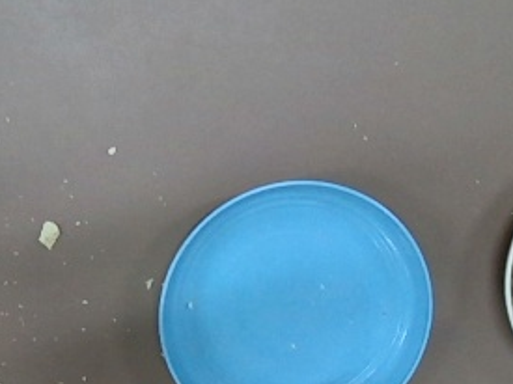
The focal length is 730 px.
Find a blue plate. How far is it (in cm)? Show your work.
Location: (299, 295)
Edge pixels: (161, 312), (431, 312)
Size in the image = 431 - 161 = 270 px
Actual size: about 19.8 cm
Depth = focal length * actual size / size in the image = 730 * 19.8 / 270 = 53.5 cm
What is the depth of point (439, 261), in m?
0.539
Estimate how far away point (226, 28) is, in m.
0.492
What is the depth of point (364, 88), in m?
0.506
